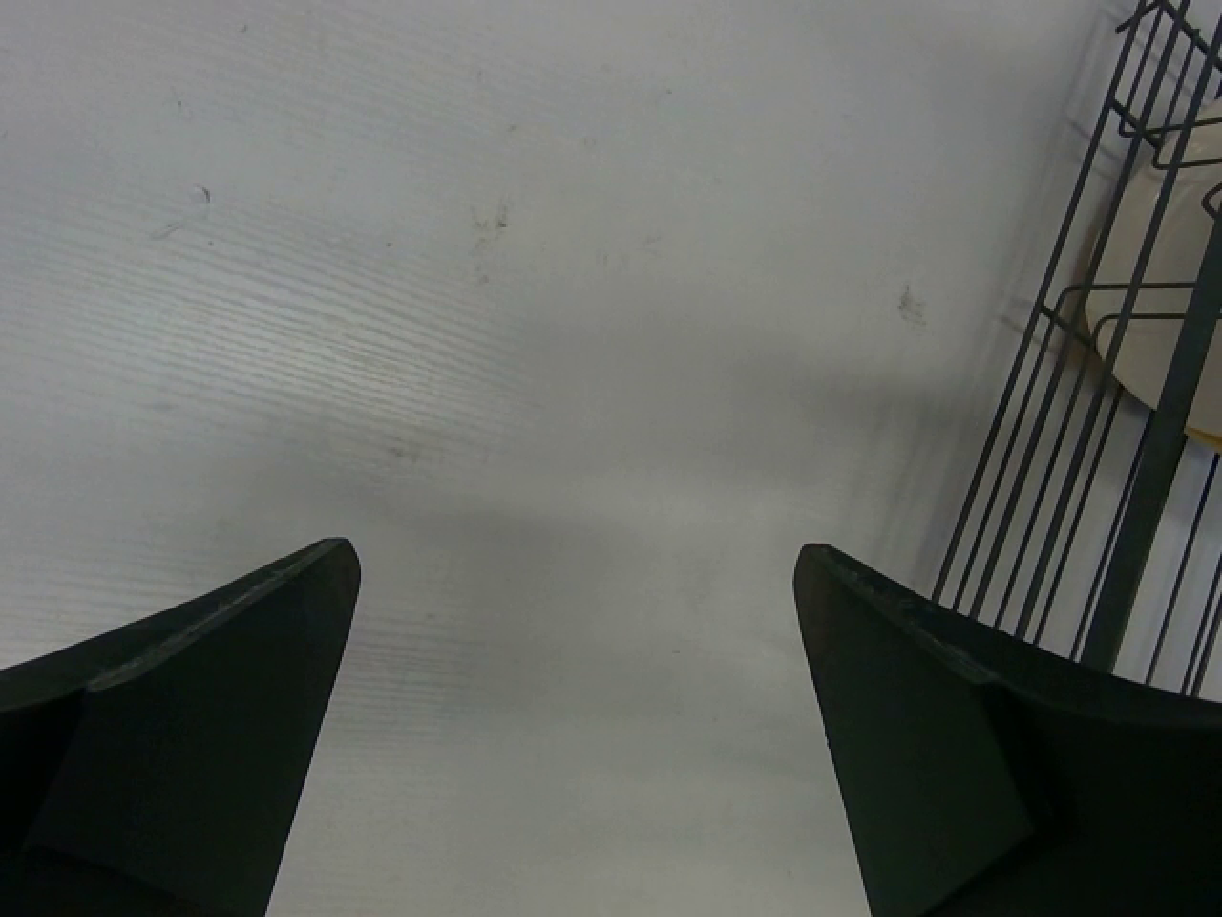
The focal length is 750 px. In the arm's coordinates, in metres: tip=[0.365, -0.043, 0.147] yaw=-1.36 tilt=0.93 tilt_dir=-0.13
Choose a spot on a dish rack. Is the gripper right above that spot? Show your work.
Dish rack: at (1083, 553)
Spot straight below the gripper: (445, 508)
Offset right in the image ≈ 0.336 m
Offset up in the image ≈ -0.034 m
Image right, in the arm's axes = (cos(yaw), sin(yaw)) = (cos(-1.36), sin(-1.36)) = (0.209, -0.978)
Image up, in the arm's axes = (-sin(yaw), cos(yaw)) = (0.978, 0.209)
Move = offset right * image right + offset up * image up = 0.336 * (0.209, -0.978) + (-0.034) * (0.978, 0.209) = (0.037, -0.336) m
Goal = tip + move = (0.365, -0.043) + (0.037, -0.336) = (0.402, -0.379) m
Distance to move = sqrt(0.037^2 + (-0.336)^2) = 0.338 m
Lined up (within 0.02 m)? 0.338 >= 0.02, so no
